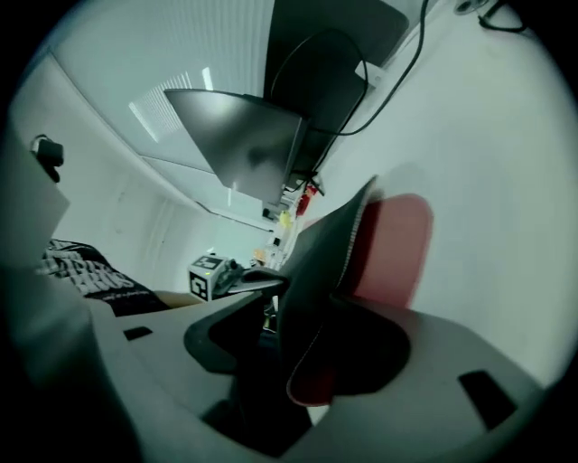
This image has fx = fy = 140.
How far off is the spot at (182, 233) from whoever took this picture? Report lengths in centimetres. It's about 291.0 centimetres away.
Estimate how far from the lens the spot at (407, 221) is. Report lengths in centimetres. Roughly 9.4 centimetres from the viewpoint.
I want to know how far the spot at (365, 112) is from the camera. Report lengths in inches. Maybe 8.8 inches.
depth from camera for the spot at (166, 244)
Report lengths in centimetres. 283.5 centimetres.
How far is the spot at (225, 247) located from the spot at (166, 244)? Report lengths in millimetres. Somewhere around 1721 millimetres.
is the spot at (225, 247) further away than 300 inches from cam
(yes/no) no
